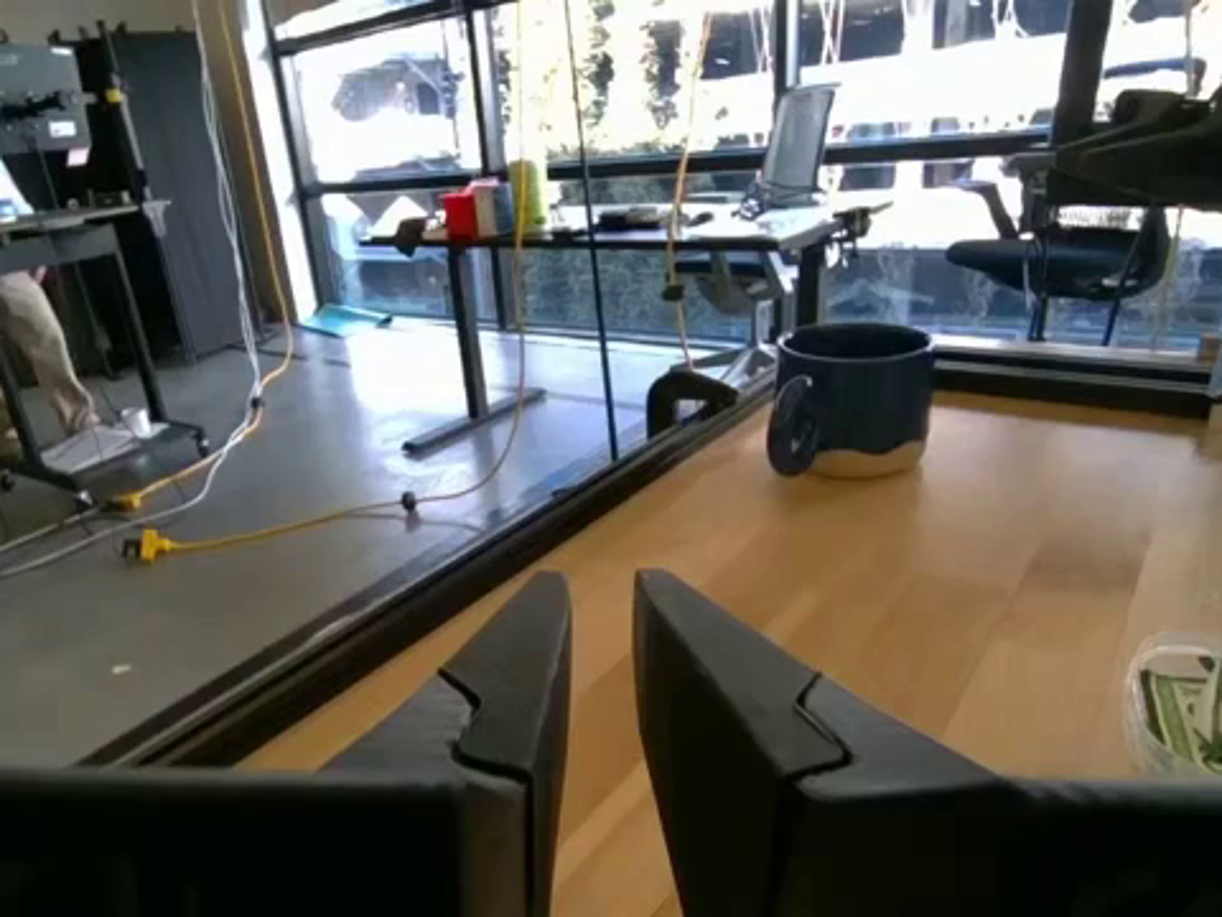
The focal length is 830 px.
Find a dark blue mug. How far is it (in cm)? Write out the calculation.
Position in the image: (849, 424)
Edge pixels: (776, 397), (929, 403)
Size in the image = sqrt((929 - 776)**2 + (403 - 397)**2) = 153 px
Physical size ~ 10.8 cm
Distance from the camera = focal length * physical size / size in the image = 830 * 10.8 / 153 = 58.6 cm
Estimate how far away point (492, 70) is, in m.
3.839
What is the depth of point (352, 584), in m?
2.303
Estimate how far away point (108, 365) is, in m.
4.119
